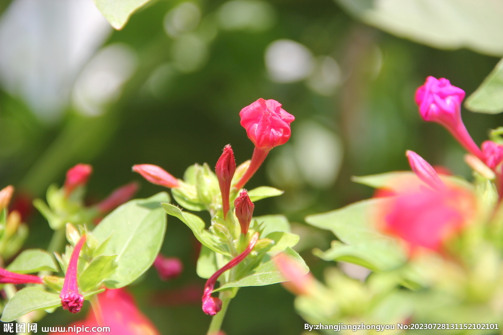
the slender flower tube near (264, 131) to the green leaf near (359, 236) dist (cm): 5.7
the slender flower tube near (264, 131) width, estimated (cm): 1.9
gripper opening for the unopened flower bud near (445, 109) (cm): 1.9
